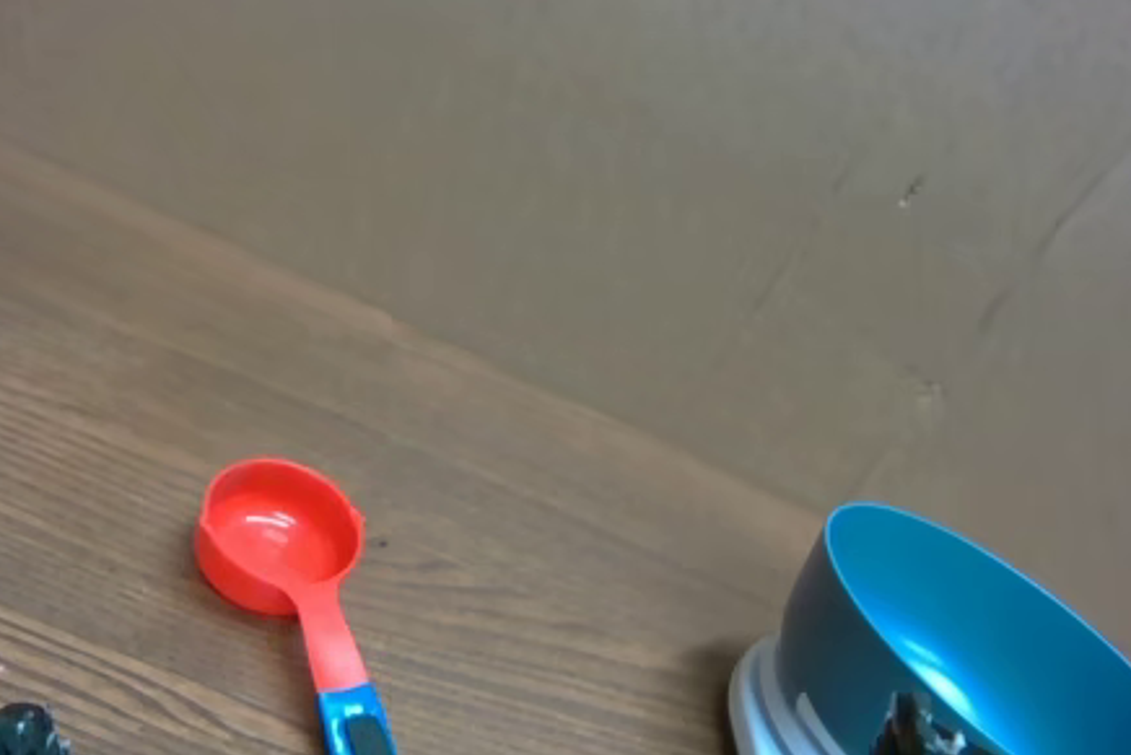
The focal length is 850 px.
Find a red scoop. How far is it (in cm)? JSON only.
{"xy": [281, 527], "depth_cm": 34.5}
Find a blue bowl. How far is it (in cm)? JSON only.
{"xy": [916, 618], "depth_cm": 42.0}
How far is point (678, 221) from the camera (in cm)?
56.7
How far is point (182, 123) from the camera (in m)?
0.564
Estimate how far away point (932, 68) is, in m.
0.511
